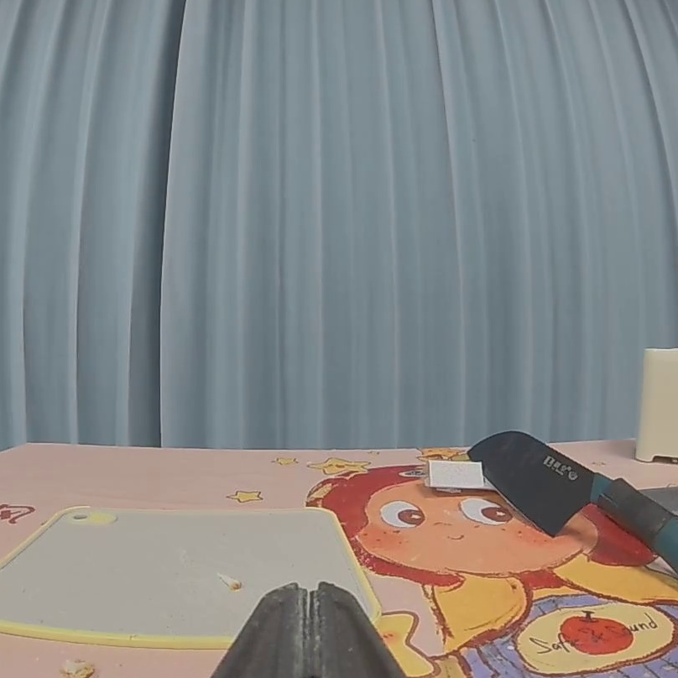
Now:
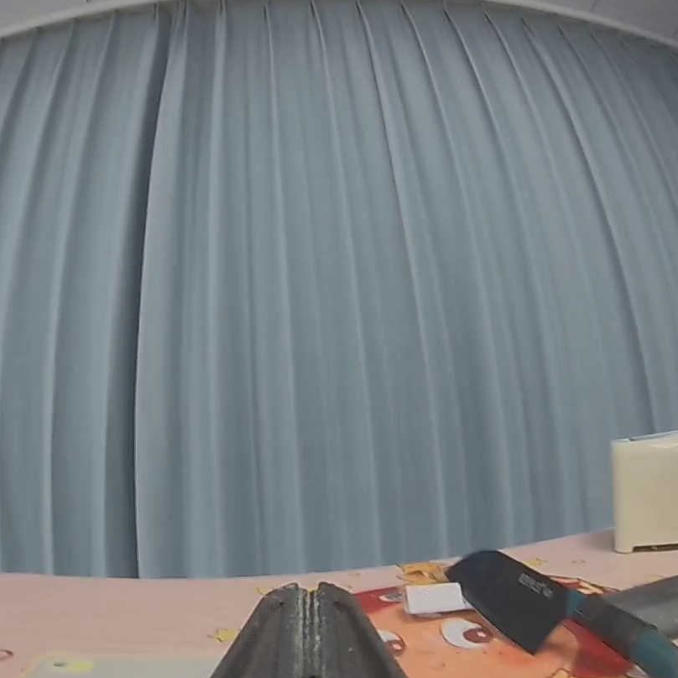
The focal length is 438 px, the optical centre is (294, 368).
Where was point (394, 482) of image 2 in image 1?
[417, 373]
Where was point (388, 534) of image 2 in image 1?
[407, 424]
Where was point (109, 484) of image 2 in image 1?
[133, 361]
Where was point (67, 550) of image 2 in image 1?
[90, 427]
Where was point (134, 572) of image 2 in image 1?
[155, 448]
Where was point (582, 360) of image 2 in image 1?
[618, 272]
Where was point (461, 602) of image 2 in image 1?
[482, 482]
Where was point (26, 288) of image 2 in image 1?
[49, 166]
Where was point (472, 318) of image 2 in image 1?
[510, 214]
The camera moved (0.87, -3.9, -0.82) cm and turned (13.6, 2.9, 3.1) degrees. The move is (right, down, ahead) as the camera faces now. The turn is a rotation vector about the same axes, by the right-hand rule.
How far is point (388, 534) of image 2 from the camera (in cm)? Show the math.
Match in image 1: (407, 424)
Lens distortion: too large to triangulate
Depth by eye ≈ 110.8 cm
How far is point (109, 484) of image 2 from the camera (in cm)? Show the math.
Match in image 1: (133, 361)
Lens distortion: too large to triangulate
Depth by eye ≈ 109.5 cm
